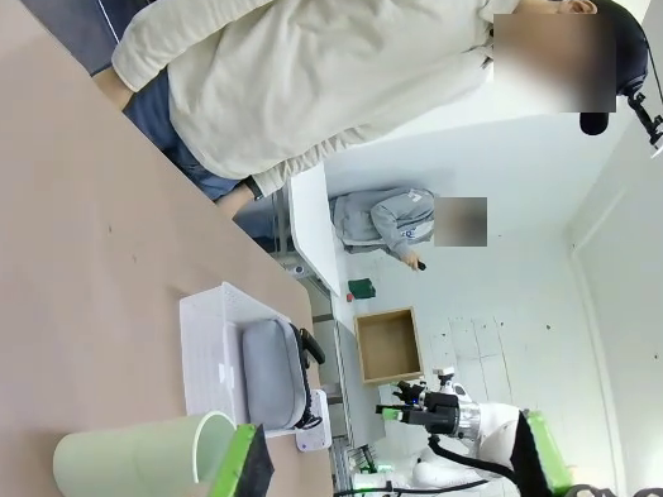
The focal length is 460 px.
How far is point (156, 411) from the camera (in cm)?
49.2
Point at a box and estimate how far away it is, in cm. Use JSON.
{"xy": [386, 335], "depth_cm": 238.1}
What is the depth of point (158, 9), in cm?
53.2
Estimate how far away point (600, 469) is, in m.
2.951
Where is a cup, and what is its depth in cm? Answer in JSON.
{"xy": [144, 466], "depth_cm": 29.1}
